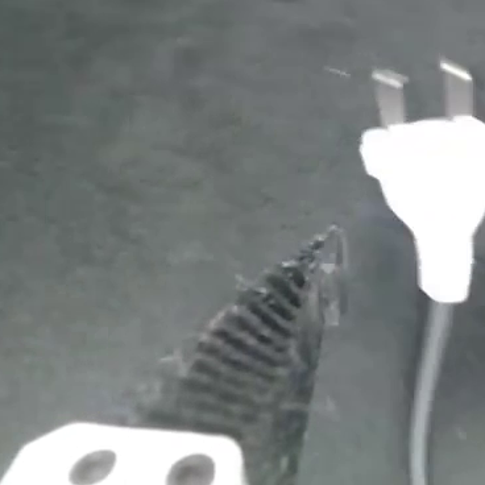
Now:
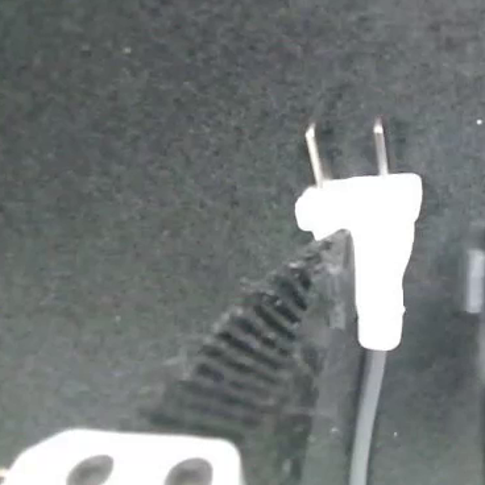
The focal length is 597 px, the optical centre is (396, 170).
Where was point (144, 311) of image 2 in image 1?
[51, 305]
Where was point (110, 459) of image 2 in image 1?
on the gripper
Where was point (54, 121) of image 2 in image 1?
out of view
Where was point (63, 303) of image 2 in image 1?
out of view
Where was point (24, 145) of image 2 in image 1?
out of view
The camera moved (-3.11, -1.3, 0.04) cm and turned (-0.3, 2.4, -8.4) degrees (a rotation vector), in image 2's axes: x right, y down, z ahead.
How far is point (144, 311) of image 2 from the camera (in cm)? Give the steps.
Same point in image 1: (51, 305)
Lens distortion: small
With the camera's turn undone = (51, 305) rotated by (0.3, -2.4, 8.4) degrees = (1, 250)
Disparity in x = 1 - 144 = -143 px
Pixels from centre = 1 - 396 = -395 px
Depth = (focal length * move right - pixels from centre * move ahead) / disparity = (597 * (-3.11) - (-395) * 0.04) / (-143) = (-1856.67 - (-15.8)) / (-143) = -1840.87 / (-143) = 12.9 cm
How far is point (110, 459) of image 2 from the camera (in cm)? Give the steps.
Same point in image 1: it moves with the camera, so can't triangulate
Depth: about 7.2 cm
